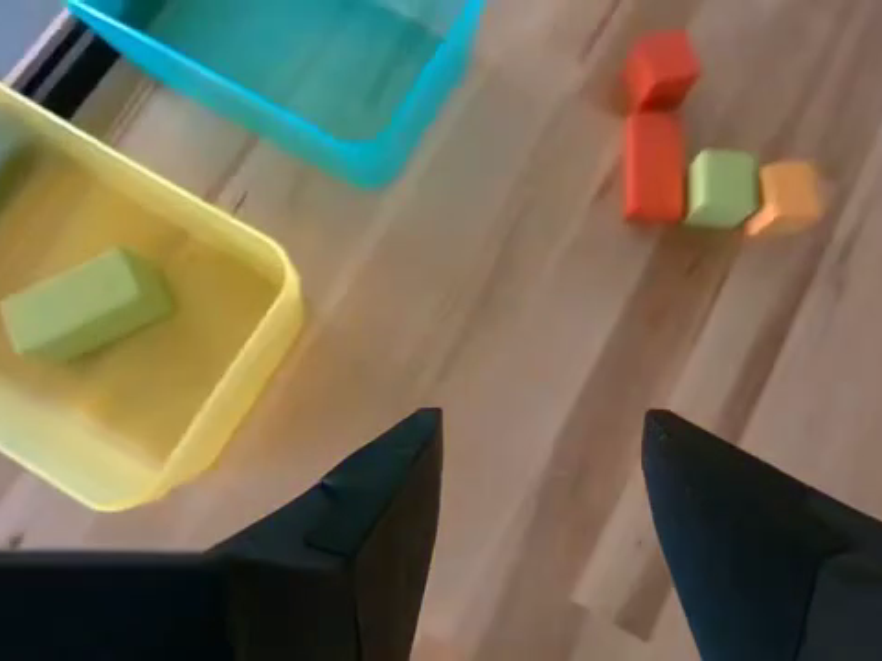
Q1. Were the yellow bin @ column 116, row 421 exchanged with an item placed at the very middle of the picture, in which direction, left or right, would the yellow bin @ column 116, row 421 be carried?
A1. right

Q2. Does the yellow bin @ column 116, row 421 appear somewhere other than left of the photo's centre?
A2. no

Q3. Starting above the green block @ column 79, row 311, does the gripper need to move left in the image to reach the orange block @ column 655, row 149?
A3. no

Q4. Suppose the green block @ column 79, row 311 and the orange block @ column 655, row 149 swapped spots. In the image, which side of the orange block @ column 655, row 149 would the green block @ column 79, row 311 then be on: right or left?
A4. right

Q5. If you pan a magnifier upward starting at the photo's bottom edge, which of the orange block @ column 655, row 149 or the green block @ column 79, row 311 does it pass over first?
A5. the green block

